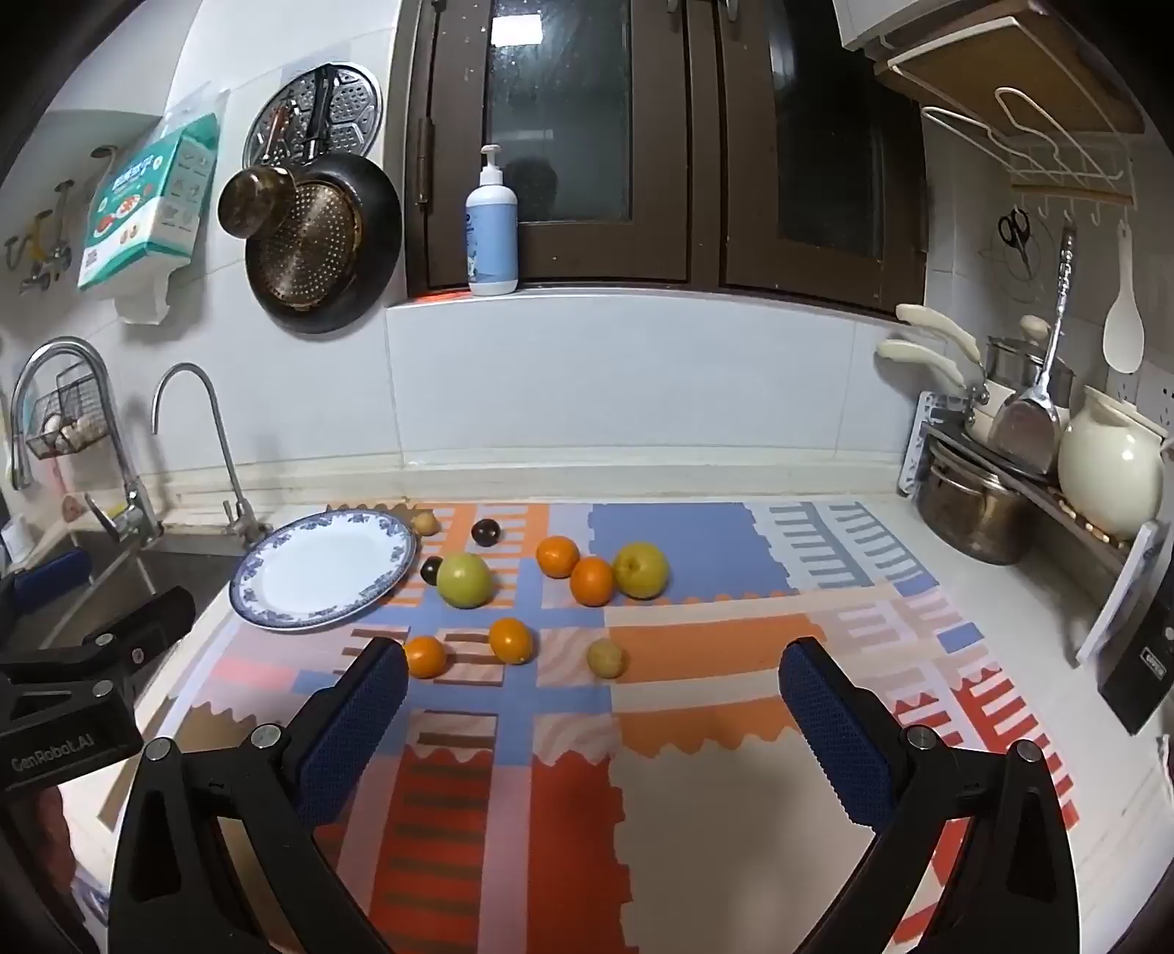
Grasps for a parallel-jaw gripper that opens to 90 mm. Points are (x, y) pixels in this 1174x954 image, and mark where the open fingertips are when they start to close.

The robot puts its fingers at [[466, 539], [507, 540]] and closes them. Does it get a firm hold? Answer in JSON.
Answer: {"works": true}

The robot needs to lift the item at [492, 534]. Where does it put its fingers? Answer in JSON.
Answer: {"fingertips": [[464, 540], [509, 536]]}

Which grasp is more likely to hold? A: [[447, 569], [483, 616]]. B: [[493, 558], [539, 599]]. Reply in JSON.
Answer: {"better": "A", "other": "misses"}

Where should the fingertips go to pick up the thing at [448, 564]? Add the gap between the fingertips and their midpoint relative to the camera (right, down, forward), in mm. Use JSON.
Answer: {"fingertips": [[423, 597], [509, 583]], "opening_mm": 78, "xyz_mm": [-111, 74, 378]}

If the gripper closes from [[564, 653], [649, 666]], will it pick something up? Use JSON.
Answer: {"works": true}

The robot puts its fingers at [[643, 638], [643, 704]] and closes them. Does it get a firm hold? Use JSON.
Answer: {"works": false, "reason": "misses"}

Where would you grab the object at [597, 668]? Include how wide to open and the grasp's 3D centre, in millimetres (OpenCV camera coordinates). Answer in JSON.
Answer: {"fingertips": [[559, 653], [652, 673]], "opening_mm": 71, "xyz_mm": [8, 115, 316]}

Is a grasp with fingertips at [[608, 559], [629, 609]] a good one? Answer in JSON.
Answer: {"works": true}

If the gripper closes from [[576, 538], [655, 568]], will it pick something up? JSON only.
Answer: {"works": false, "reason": "finger_hits_object"}

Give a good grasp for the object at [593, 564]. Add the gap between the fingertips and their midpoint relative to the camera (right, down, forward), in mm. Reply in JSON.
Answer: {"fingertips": [[566, 575], [629, 606]], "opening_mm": 68, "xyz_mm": [2, 73, 384]}

